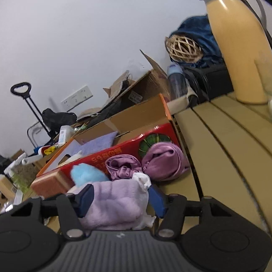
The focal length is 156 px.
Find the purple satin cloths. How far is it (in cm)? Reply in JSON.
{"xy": [163, 162], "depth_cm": 18.5}
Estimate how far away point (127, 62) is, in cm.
84.9
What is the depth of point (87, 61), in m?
0.885
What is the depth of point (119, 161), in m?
0.235
